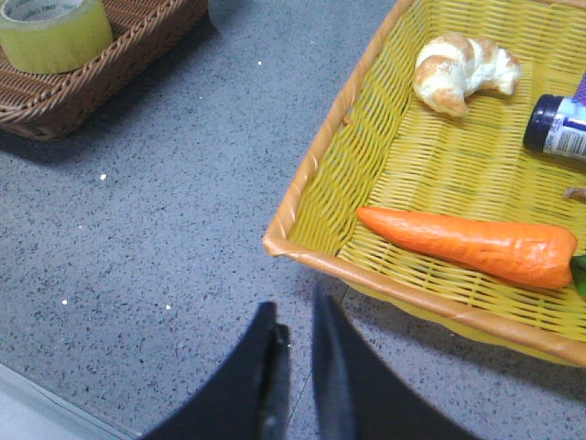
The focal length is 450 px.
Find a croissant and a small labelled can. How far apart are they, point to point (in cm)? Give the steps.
Croissant: at (456, 66), depth ≈ 40.7 cm
Small labelled can: at (556, 127), depth ≈ 36.6 cm
Offset across the image ≈ 9.0 cm
Depth offset = 40.7 − 36.6 = 4.1 cm
Straight-line distance = √(offset across the image² + depth offset²) = √(9.0² + 4.1²) = 9.9 cm
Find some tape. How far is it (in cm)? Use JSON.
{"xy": [48, 36], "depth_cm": 43.9}
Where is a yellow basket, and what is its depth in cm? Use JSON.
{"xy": [381, 151], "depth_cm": 39.2}
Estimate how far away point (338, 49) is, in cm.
52.5
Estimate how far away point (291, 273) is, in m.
0.334
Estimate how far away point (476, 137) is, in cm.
41.4
